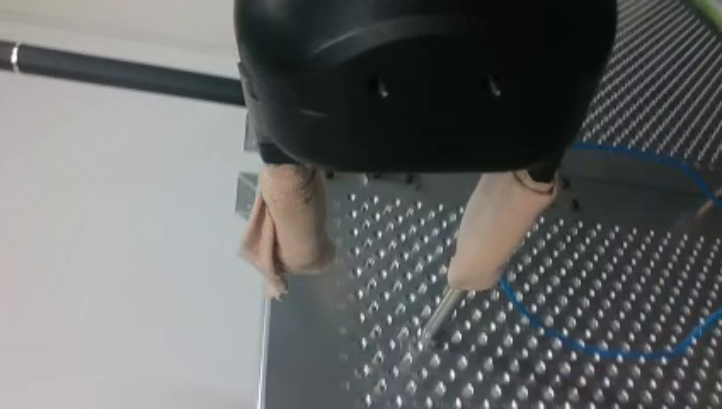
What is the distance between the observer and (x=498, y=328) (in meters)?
0.388

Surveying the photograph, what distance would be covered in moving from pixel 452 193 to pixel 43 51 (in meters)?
0.425

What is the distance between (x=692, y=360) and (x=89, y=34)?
65.71 inches

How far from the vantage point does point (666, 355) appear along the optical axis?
409mm

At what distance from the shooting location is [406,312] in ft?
1.237

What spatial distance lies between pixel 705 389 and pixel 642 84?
48.3cm

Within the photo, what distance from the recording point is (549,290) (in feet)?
1.406

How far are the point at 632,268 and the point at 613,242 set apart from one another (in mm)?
29

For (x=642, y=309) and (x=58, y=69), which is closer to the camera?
(x=642, y=309)

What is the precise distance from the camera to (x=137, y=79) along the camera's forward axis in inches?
20.86

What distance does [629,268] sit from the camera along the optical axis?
0.467 m

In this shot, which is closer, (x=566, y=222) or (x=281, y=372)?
(x=281, y=372)

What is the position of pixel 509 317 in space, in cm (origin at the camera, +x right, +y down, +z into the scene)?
(11.0, 7.4, 39.7)

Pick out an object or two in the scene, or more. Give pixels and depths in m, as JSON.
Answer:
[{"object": "thin metal post", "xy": [441, 312], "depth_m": 0.340}]

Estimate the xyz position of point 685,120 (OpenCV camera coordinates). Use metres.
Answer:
(0.424, -0.134, 0.690)

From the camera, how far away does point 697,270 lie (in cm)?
48.8

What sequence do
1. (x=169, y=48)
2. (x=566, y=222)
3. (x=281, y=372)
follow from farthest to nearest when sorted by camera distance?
1. (x=169, y=48)
2. (x=566, y=222)
3. (x=281, y=372)

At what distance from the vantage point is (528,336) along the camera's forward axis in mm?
389
